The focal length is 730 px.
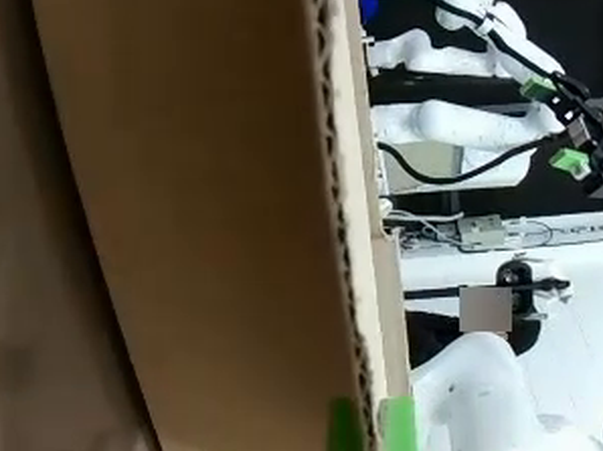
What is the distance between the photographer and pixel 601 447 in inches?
38.16

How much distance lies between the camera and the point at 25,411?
20.1cm

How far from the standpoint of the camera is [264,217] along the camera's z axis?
0.19 metres

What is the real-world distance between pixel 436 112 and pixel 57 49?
183.3 centimetres

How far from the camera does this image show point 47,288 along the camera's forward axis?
223 millimetres

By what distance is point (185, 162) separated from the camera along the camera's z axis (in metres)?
0.19

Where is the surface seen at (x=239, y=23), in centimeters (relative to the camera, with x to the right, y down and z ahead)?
(-1.5, -4.8, 16.9)

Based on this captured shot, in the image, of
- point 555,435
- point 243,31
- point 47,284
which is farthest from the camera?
point 555,435

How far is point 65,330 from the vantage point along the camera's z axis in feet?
0.76

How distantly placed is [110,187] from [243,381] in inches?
2.82

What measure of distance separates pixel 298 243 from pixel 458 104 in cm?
194.1

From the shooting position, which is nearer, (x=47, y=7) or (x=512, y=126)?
(x=47, y=7)

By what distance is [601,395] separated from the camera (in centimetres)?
372.9

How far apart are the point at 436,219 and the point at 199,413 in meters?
5.24

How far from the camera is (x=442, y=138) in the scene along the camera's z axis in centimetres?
196.8

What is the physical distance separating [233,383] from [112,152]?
0.08 metres

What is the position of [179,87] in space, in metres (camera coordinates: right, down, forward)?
(-0.031, -0.035, 0.183)

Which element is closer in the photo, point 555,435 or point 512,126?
point 555,435

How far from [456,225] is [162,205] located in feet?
17.38

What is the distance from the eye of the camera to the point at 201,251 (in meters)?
0.20

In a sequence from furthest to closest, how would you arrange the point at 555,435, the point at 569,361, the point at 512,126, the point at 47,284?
the point at 569,361 > the point at 512,126 > the point at 555,435 > the point at 47,284

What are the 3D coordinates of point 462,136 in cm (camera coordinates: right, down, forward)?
(43.6, -24.5, 195.8)

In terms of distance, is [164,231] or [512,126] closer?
[164,231]
